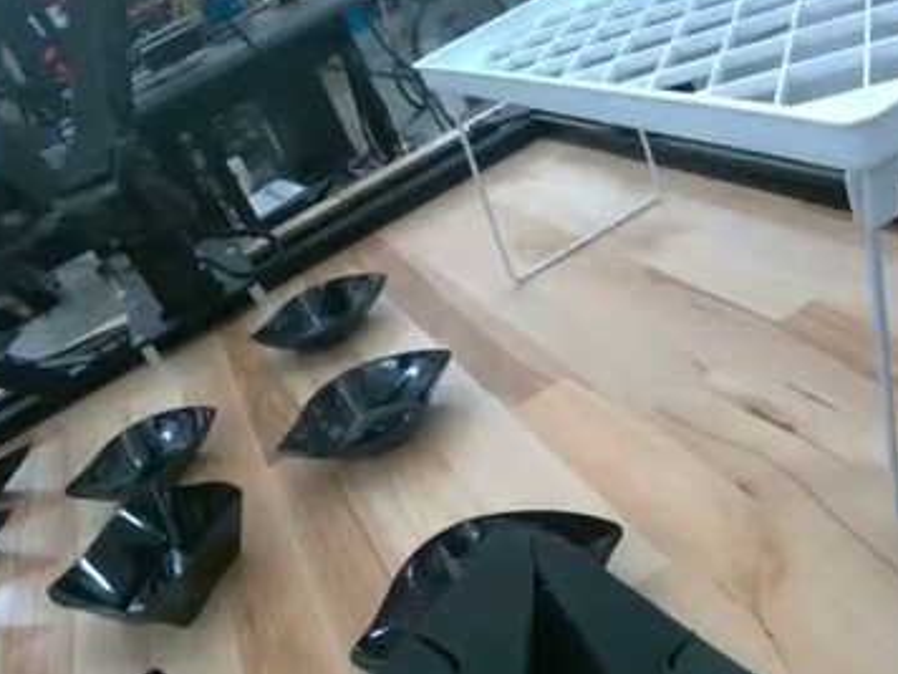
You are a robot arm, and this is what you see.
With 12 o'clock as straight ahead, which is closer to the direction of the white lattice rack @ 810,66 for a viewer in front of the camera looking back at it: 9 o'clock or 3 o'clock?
9 o'clock

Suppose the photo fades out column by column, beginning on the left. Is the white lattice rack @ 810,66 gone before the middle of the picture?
no

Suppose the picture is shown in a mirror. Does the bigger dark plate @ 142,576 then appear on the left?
no

